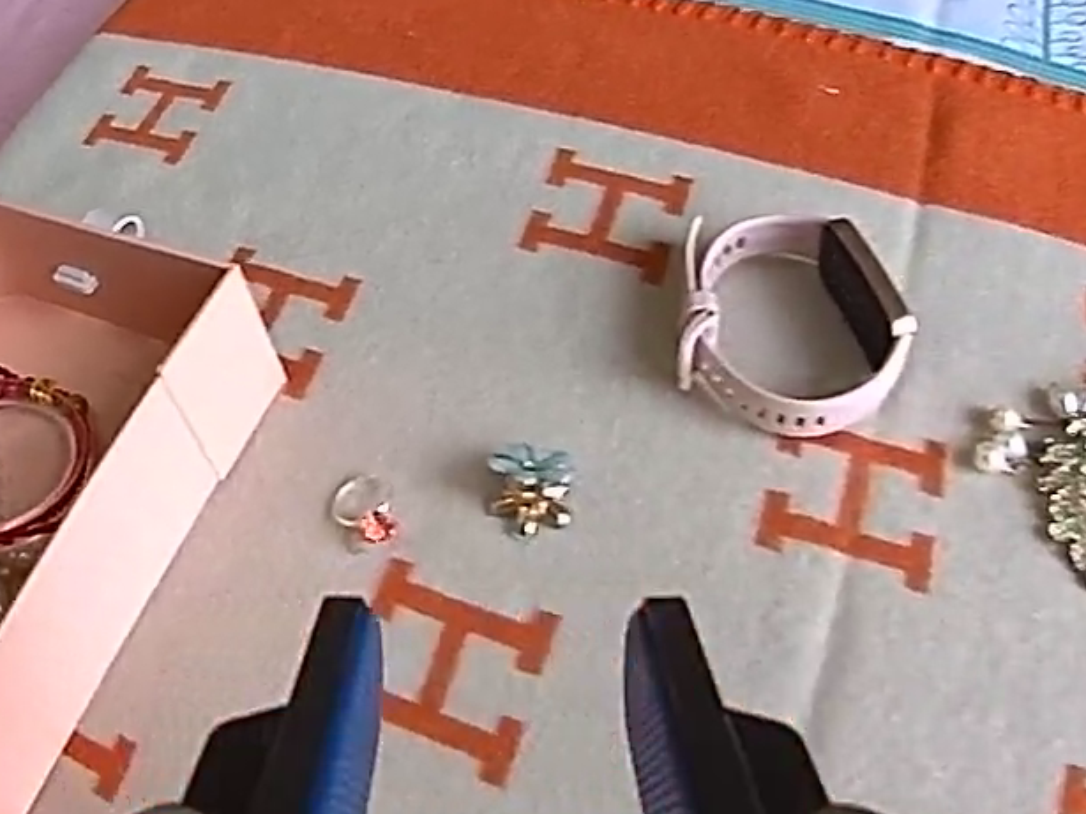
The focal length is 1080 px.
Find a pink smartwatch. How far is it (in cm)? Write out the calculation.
Position in the image: (853, 283)
Endpoints: (681, 323), (916, 330)
Size in pixels = √((916 − 681)² + (330 − 323)²) = 235 px
Actual size ≈ 6.2 cm
Depth = focal length × actual size / size in pixels = 1080 × 6.2 / 235 = 28.5 cm
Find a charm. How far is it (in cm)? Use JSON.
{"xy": [530, 498], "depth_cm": 26.4}
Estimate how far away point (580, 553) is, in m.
0.261
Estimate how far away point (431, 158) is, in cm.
34.8
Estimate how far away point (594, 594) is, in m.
0.254
